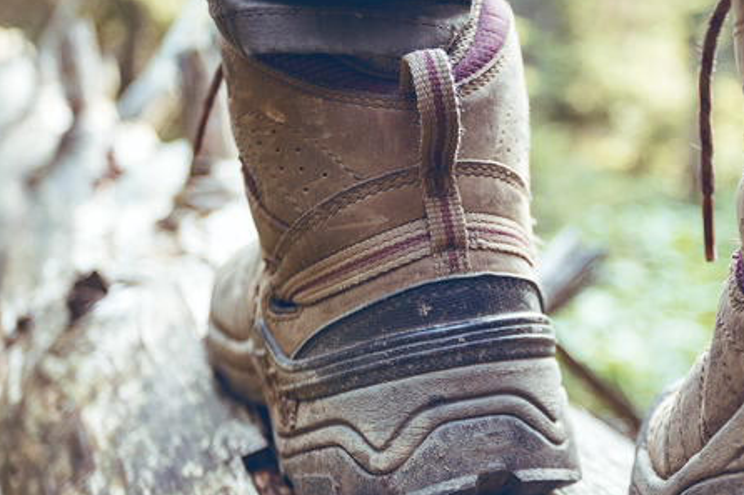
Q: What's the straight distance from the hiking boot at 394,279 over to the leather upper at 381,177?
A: Going straight from the hiking boot at 394,279 to the leather upper at 381,177 covers 0.034 meters.
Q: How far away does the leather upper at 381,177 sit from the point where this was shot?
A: The distance from the camera to the leather upper at 381,177 is 0.289 meters.
